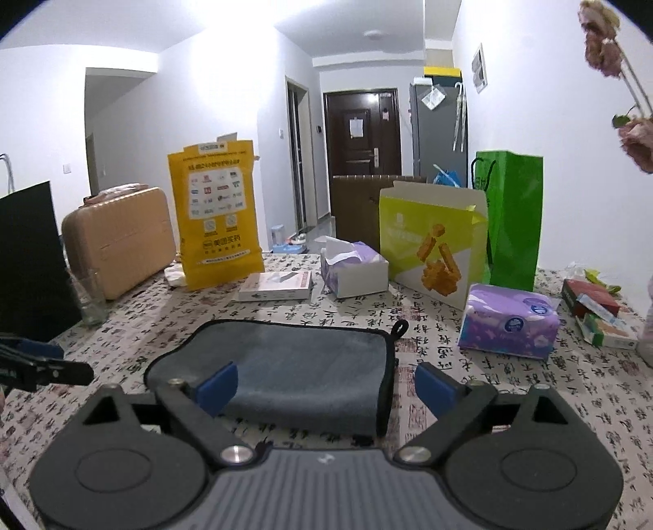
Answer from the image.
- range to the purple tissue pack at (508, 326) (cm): 33
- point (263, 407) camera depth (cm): 29
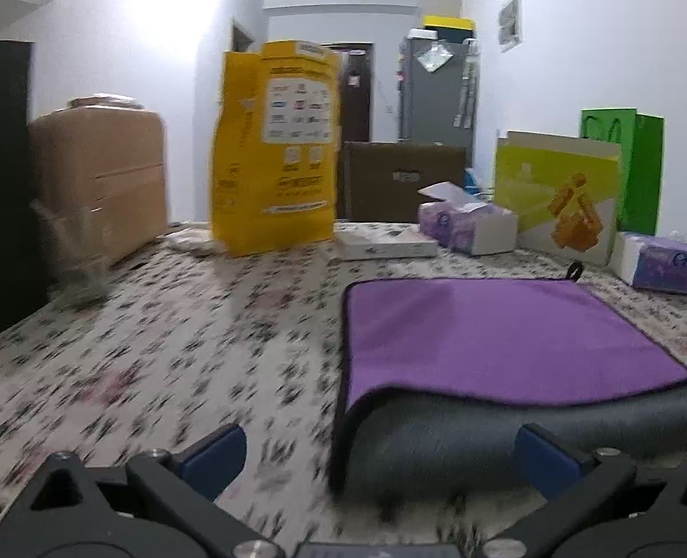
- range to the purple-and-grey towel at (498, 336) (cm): 34
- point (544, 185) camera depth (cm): 62
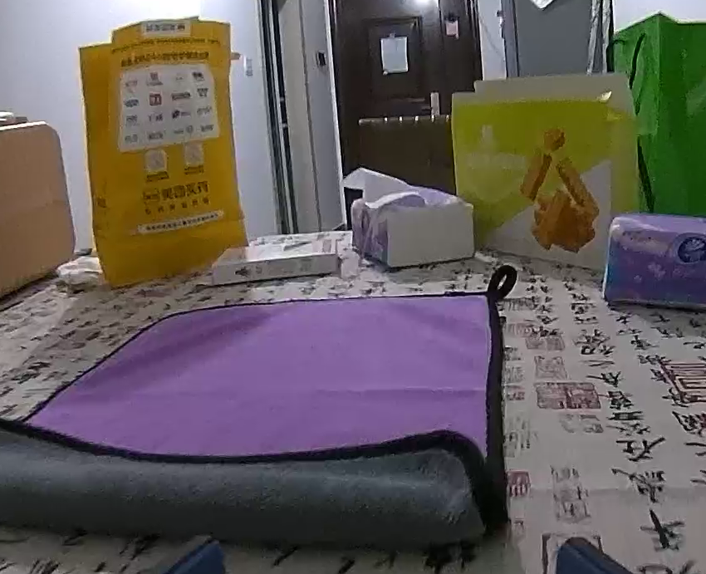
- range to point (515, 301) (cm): 49
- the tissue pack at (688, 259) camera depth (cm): 43
